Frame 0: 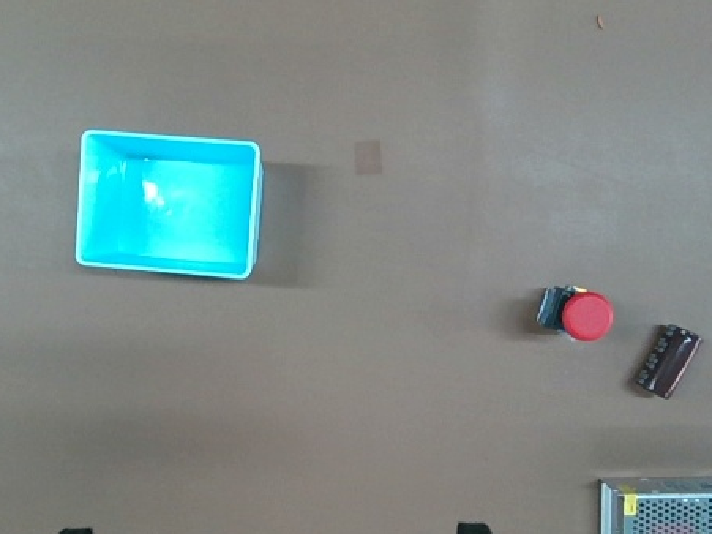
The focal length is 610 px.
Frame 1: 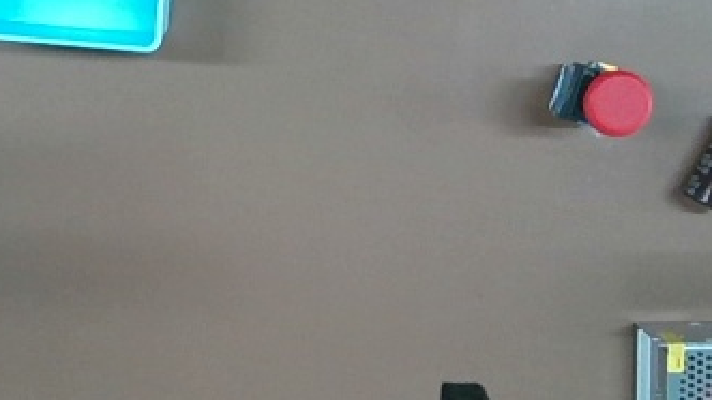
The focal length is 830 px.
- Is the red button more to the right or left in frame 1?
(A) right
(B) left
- (A) right
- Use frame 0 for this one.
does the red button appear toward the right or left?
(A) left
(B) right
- (B) right
